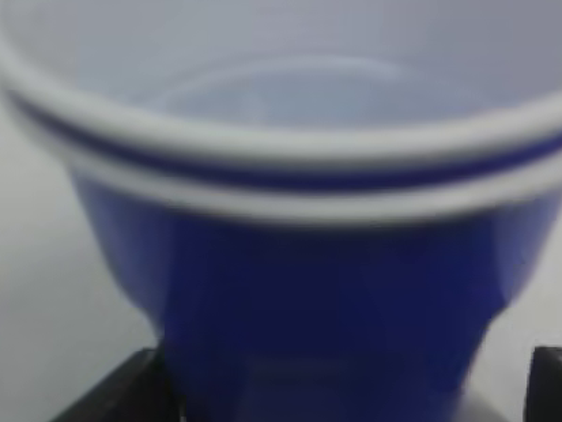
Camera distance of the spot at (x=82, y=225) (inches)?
About 7.2 in

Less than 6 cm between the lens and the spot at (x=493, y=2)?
No

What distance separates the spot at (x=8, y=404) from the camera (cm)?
About 13.9 cm

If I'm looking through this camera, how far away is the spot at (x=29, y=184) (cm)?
About 19.8 cm

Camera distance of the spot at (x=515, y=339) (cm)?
About 14.5 cm

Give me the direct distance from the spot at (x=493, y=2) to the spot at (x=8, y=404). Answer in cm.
About 11.8 cm

